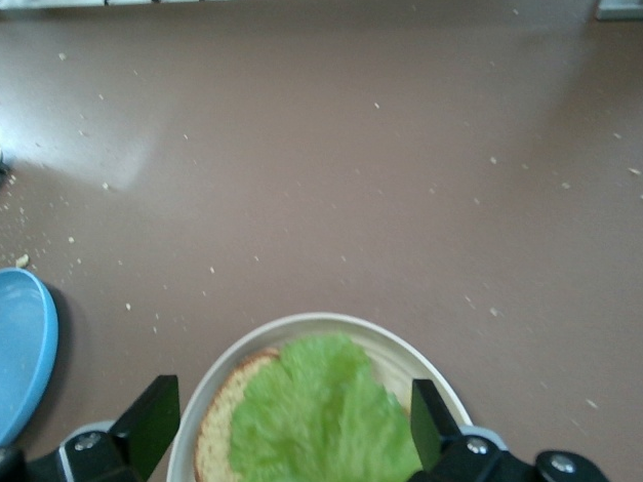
[INFO] depth at the surface at 26,64 (millimeters): 675
[INFO] the surface at 492,376 camera distance (millimeters): 230
[INFO] front-most of the surface at 326,44, the surface at 437,400: surface at 437,400
[INFO] the surface at 343,64 z distance from camera (millimeters): 378
[INFO] relative depth the surface at 254,282 wrt the surface at 564,246 (millimeters): 78
[INFO] true distance the surface at 26,64 to the surface at 492,376 (millimeters): 841
